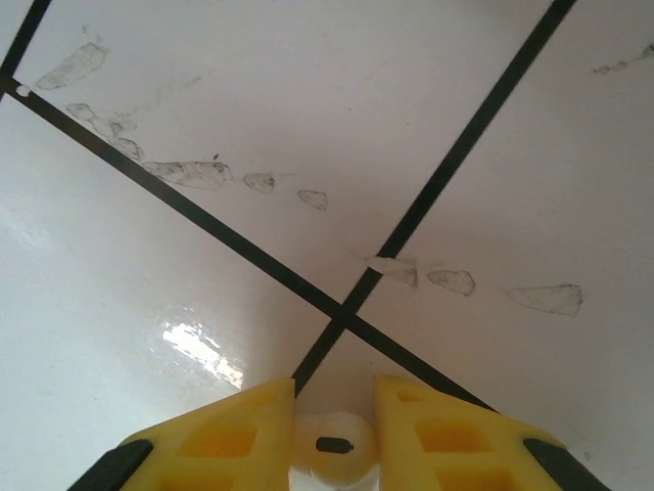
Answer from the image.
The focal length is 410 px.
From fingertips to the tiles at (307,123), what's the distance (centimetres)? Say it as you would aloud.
Six centimetres
